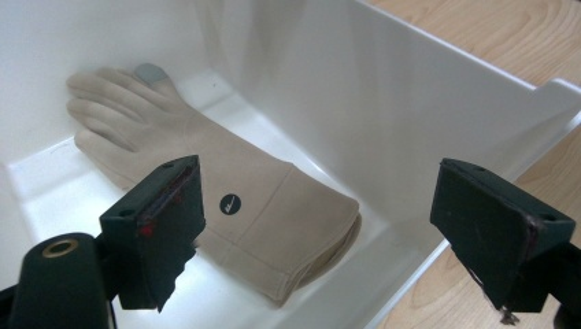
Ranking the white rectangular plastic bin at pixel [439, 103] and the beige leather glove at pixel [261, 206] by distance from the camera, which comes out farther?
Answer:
The beige leather glove.
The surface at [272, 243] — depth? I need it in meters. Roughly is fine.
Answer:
0.19 m.
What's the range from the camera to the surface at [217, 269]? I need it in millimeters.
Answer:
201 mm.
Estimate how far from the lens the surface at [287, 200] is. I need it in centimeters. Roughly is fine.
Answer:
20 cm.
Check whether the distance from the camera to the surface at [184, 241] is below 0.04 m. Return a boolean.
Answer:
False
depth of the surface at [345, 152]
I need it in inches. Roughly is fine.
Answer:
9 in.
